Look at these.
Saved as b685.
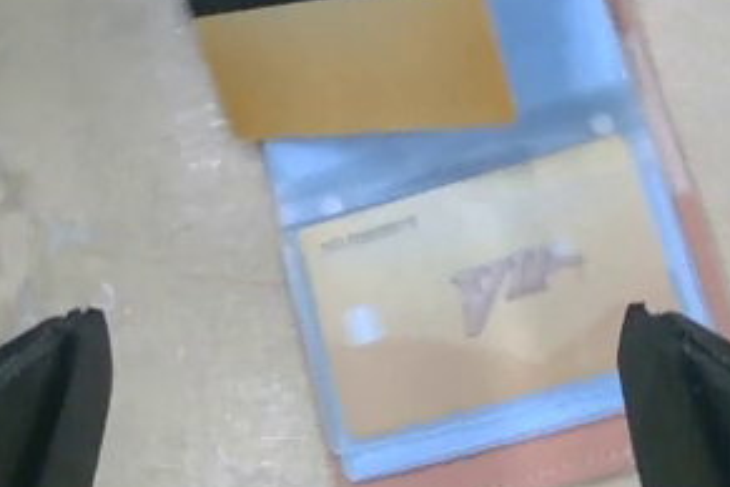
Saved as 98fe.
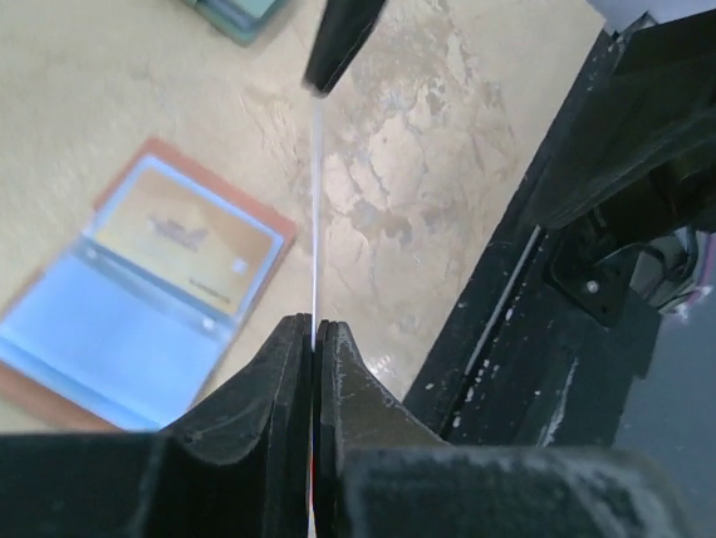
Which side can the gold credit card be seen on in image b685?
right
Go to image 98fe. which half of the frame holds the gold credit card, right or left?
left
